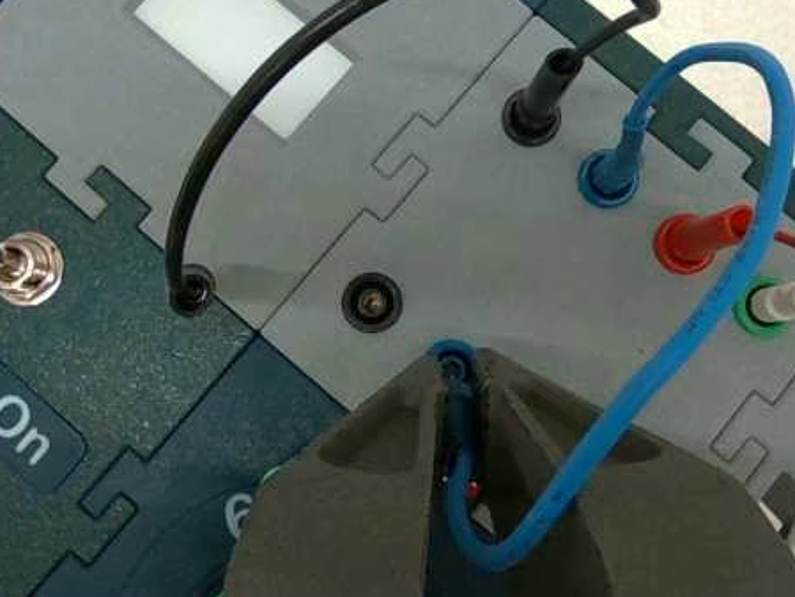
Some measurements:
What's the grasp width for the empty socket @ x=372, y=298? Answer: 1.3 centimetres
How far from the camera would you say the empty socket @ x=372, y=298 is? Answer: 16.8 centimetres
